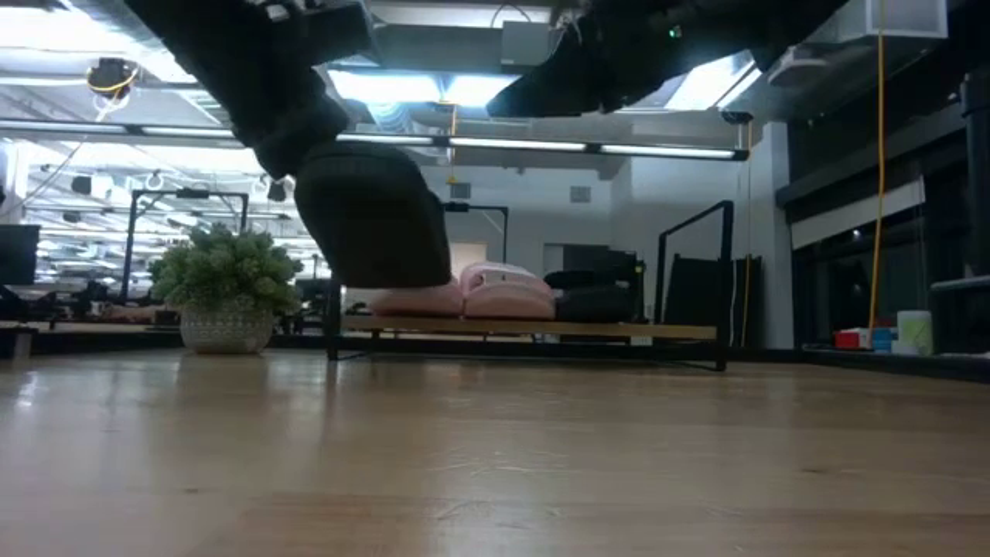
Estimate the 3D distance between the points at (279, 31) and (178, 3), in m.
0.052
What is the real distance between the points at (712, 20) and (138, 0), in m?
0.352
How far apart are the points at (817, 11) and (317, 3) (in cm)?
35.6
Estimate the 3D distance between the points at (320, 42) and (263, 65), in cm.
3.9
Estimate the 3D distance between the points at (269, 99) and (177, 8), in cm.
6.4
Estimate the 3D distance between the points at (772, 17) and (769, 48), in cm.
2.0
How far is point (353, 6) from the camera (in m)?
0.323
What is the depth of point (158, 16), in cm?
28.2
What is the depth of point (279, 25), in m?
0.312
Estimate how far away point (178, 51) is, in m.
0.298
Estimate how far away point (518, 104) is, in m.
0.362
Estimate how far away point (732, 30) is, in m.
0.351
